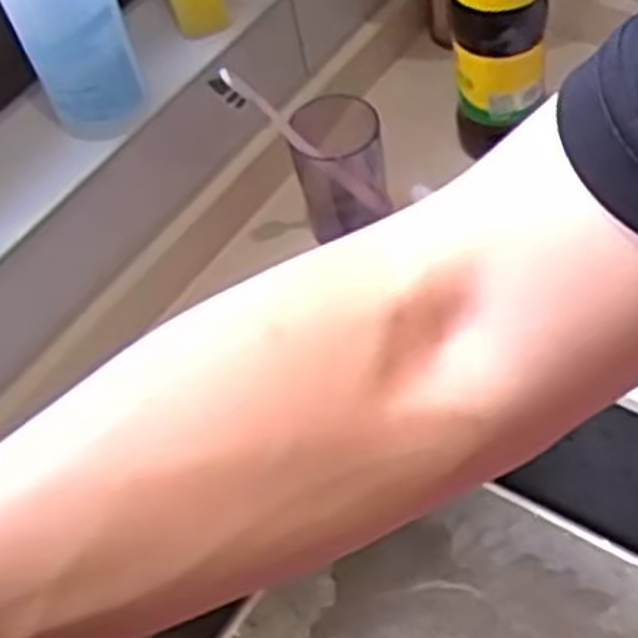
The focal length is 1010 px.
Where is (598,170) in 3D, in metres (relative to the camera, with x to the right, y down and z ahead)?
(0.063, -0.033, 0.222)

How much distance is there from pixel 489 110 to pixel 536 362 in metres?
0.535

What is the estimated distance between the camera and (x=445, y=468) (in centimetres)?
28.8

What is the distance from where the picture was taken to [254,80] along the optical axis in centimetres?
77.2

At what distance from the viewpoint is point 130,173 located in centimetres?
75.6

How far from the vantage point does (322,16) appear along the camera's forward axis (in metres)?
1.153

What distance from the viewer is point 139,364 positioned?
302mm

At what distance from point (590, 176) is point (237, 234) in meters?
0.583

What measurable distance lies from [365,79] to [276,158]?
0.142m

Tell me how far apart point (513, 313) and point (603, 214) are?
0.123 ft

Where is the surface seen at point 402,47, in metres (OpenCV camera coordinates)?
(0.075, -0.239, 0.895)

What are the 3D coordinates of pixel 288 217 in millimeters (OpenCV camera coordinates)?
(-22, -80, 807)

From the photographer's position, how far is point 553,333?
0.812 feet

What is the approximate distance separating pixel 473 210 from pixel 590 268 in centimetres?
4.3

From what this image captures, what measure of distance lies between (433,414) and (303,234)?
0.529m

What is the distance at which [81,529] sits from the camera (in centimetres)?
28.9

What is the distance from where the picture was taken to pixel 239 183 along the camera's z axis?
780 millimetres

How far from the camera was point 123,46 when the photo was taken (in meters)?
0.665
